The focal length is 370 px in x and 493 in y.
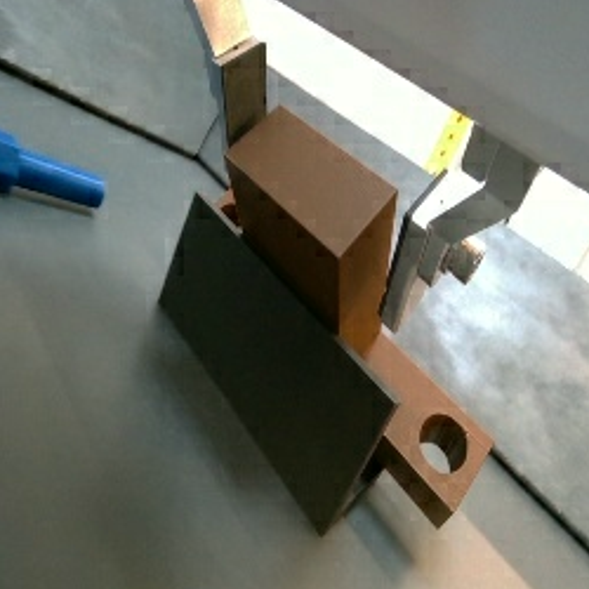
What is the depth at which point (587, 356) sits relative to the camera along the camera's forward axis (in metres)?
0.345

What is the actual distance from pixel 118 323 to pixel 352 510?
0.388 ft

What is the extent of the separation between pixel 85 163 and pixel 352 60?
521 mm

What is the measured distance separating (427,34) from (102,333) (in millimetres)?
142

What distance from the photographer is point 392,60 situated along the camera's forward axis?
0.069 m

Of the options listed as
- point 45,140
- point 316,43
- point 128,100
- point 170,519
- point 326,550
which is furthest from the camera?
point 316,43

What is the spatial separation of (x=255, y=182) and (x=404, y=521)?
0.134 m

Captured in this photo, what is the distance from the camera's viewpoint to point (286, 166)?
136 millimetres

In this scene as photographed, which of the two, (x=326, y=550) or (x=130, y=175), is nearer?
(x=326, y=550)

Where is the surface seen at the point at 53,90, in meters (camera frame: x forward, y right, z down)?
(0.357, -0.237, -0.150)

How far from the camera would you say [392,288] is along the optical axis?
0.378ft

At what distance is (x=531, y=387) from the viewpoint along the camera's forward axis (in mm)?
333

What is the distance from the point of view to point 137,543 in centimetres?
9.7

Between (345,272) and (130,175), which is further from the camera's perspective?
(130,175)

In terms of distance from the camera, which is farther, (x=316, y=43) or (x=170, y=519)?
(x=316, y=43)

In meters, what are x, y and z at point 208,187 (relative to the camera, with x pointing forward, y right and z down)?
(0.448, -0.105, -0.098)

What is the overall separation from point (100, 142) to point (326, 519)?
323mm

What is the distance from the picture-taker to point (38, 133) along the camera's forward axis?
26.9 cm

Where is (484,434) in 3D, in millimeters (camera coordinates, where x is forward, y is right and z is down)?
(156, 81, 45)

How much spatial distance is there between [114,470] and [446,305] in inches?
13.51

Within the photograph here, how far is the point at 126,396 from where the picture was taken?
0.133 meters

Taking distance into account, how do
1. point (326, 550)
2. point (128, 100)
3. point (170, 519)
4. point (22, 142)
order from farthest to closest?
point (128, 100) → point (22, 142) → point (326, 550) → point (170, 519)

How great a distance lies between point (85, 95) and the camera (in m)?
0.380
